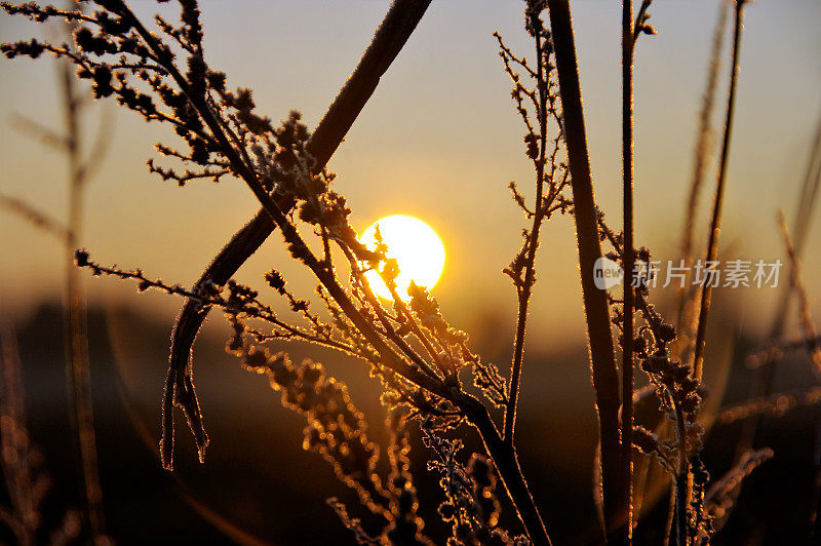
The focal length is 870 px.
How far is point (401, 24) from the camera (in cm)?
25.3
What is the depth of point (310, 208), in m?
0.258
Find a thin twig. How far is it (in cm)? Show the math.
Position in the image: (531, 243)
Edges: (512, 443), (537, 15)
Size in pixels = sqrt((537 - 512)^2 + (443 - 15)^2) = 429 px
Actual size ≈ 15.0 cm
Distance from the camera = focal length * actual size / size in pixels = 870 * 15.0 / 429 = 30.4 cm
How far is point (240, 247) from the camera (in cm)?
26.6
